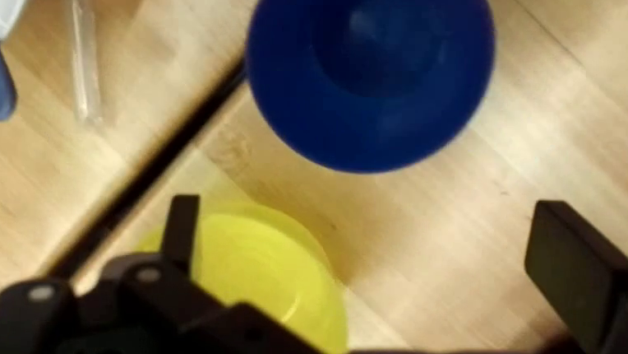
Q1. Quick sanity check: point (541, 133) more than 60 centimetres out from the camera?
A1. No

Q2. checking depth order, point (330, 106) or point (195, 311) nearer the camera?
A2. Point (195, 311)

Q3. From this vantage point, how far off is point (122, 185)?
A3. Approx. 33.9 centimetres

